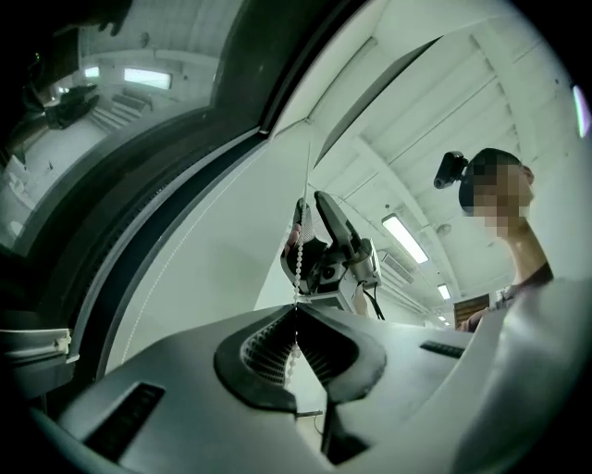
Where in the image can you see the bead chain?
(296,279)

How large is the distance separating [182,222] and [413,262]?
10.678 feet

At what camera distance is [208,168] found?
29.5 centimetres

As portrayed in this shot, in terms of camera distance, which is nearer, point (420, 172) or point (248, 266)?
point (248, 266)

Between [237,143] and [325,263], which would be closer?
[325,263]

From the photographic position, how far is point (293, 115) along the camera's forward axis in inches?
21.30

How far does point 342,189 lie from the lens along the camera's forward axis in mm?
1700

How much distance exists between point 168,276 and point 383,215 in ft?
7.26

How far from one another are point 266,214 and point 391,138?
4.998 feet

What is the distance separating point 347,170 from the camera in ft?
4.92

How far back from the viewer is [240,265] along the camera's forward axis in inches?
11.71

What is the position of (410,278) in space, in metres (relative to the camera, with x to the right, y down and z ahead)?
(2.488, 0.930, 2.514)

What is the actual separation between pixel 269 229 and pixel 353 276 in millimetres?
261

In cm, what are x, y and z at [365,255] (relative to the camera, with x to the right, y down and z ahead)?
(10.0, 2.9, 19.1)

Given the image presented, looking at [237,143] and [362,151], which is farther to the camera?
[362,151]

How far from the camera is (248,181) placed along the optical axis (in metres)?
0.40

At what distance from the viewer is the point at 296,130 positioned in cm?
74.1

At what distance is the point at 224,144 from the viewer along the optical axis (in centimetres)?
30.0
